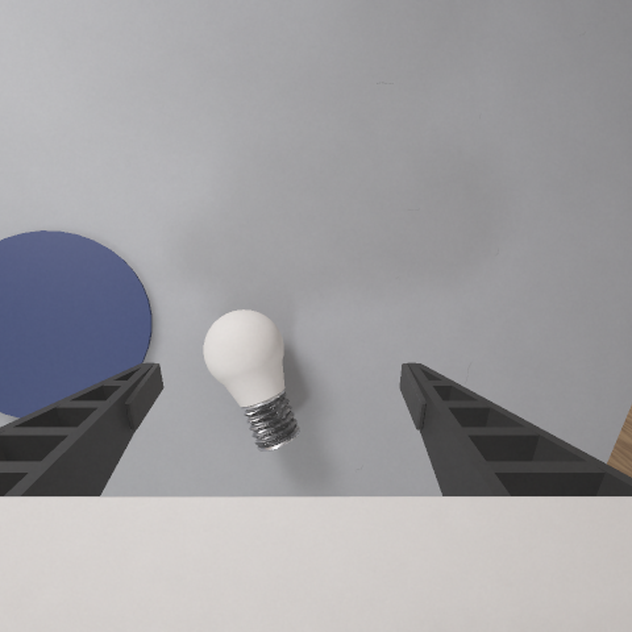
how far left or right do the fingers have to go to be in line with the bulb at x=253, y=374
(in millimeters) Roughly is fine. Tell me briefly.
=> Approximately 17 mm left.
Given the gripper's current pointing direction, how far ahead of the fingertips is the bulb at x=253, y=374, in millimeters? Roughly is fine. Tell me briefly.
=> Close to 38 mm.
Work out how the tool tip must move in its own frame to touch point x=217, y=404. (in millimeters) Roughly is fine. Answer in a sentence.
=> The fingertips need to go 43 mm left, 57 mm down and 60 mm forward.
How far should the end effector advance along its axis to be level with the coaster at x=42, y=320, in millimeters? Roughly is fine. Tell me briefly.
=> That'd be 61 mm.
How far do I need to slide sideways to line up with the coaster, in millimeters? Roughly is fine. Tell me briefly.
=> My estimate is 132 mm left.
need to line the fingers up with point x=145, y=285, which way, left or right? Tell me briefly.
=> Looks like left.
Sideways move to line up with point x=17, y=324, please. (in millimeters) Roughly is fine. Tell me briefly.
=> 144 mm left to line up with point x=17, y=324.
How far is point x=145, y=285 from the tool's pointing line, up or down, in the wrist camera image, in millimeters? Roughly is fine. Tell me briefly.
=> About 10 mm up.
